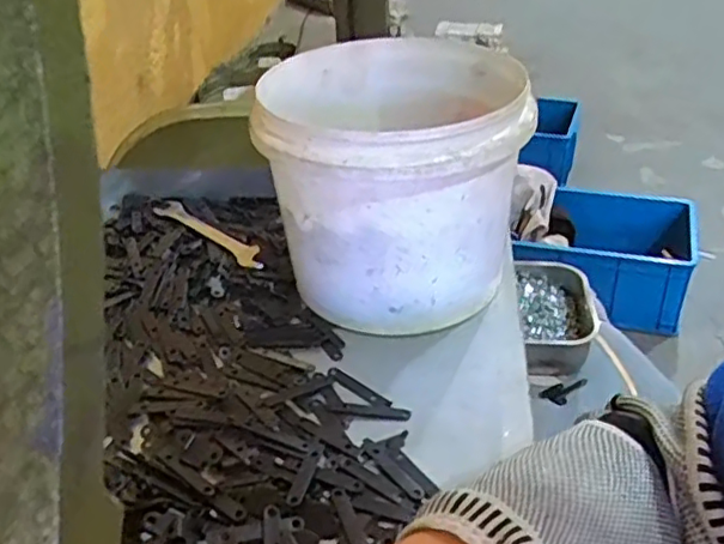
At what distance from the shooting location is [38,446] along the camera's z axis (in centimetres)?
10.5

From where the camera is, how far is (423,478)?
1.317 feet

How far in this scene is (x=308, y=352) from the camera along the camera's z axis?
1.632ft

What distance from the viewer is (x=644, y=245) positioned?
65.78 inches

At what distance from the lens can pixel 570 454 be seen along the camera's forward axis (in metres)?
0.316

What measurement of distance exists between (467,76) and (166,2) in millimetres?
2467

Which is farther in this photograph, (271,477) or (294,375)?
(294,375)

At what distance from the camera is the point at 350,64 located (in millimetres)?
581

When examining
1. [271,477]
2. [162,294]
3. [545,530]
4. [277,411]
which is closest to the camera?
[545,530]

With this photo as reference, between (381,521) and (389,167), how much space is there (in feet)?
0.645

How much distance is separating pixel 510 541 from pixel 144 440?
0.249 metres

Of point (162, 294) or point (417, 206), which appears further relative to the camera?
point (162, 294)

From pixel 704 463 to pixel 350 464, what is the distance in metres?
0.191

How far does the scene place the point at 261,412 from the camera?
1.457ft

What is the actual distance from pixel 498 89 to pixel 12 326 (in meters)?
0.485

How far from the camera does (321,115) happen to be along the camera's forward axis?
0.582 m

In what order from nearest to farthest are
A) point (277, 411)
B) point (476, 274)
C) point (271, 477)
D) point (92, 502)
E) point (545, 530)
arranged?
point (92, 502) < point (545, 530) < point (271, 477) < point (277, 411) < point (476, 274)

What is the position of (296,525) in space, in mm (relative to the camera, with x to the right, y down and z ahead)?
(-34, 132, 376)

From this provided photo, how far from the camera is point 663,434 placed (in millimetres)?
313

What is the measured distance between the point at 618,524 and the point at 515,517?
0.043 m

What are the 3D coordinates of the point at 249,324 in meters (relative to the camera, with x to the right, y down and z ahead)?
(-0.081, 0.038, 0.521)

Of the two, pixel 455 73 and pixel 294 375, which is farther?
pixel 455 73

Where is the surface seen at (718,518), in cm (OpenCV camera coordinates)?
(14.0, 9.6, 28.0)
